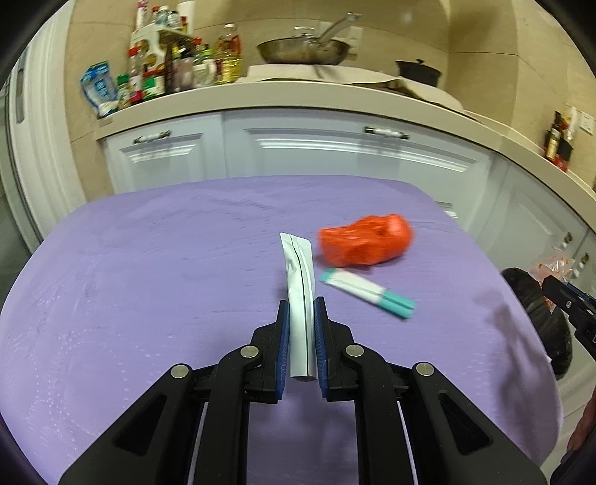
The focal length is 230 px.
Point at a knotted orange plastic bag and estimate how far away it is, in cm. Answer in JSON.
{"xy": [375, 240], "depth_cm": 19.4}
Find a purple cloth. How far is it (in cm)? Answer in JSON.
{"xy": [148, 282], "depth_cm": 19.2}
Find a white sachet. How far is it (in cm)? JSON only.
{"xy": [297, 248], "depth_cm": 14.7}
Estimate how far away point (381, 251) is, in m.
0.202
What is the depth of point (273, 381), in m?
0.066
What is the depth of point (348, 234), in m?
0.199
